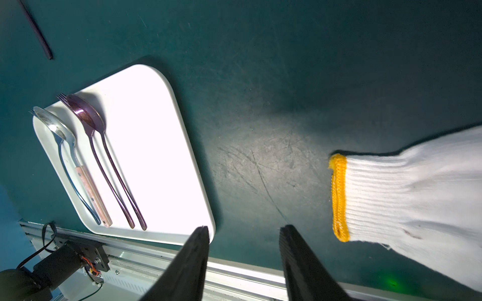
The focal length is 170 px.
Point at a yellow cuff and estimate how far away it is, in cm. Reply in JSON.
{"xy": [337, 164], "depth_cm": 14.2}
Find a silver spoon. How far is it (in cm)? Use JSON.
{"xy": [62, 134], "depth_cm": 26.5}
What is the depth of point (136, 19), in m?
0.174
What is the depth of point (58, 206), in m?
0.371
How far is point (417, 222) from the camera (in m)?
0.134
